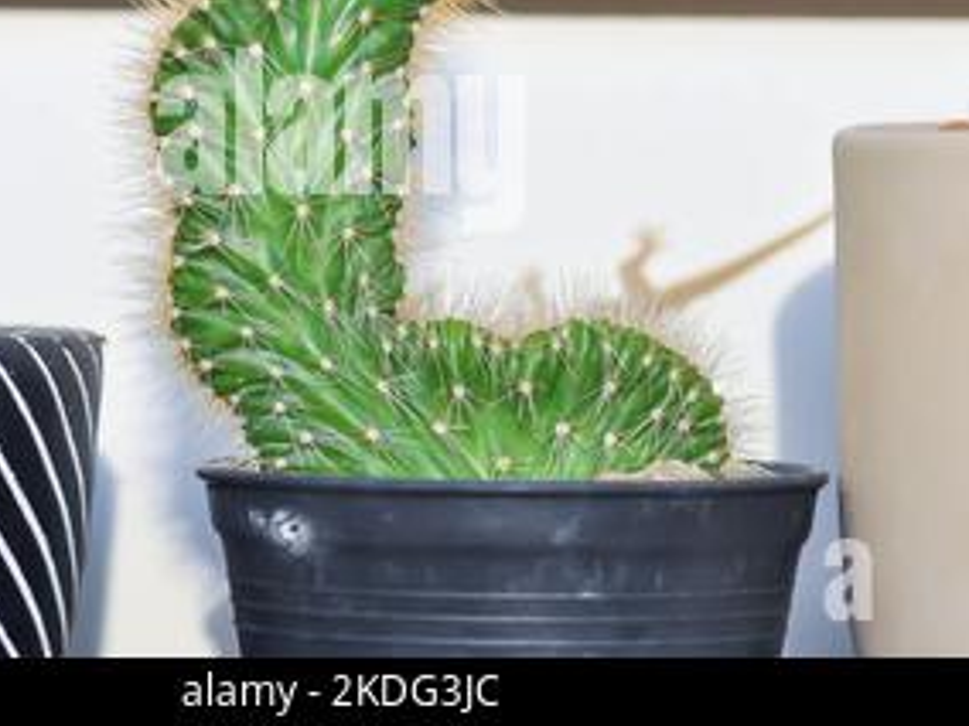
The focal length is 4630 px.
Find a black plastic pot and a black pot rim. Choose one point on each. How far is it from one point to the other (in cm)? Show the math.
Black plastic pot: at (510, 567), depth ≈ 73.0 cm
Black pot rim: at (486, 489), depth ≈ 72.6 cm
Offset across the image ≈ 1.3 cm
Depth offset = 73.0 - 72.6 = 0.4 cm
Straight-line distance = √(offset across the image² + depth offset²) = √(1.3² + 0.4²) = 1.4 cm
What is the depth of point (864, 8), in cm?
87.8
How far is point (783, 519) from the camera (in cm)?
74.8
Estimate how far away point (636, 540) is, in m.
0.73
